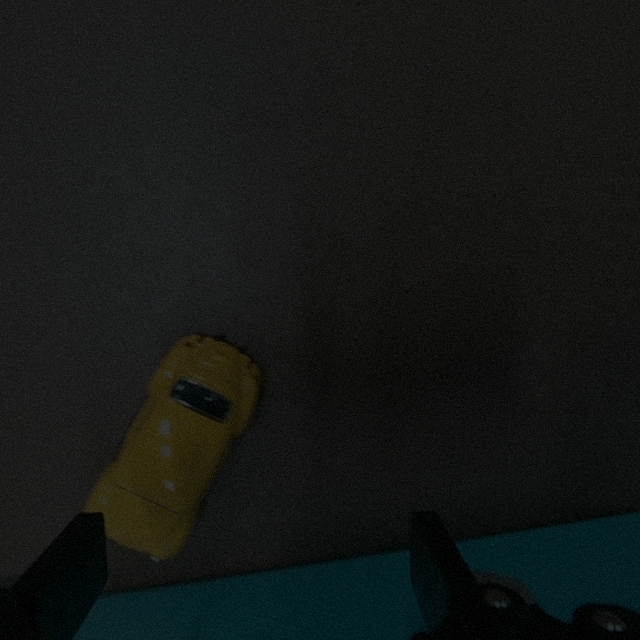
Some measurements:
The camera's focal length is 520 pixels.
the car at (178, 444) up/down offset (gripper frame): up by 1.0 cm
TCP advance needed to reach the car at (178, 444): 4.5 cm
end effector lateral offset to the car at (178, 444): left by 3.6 cm
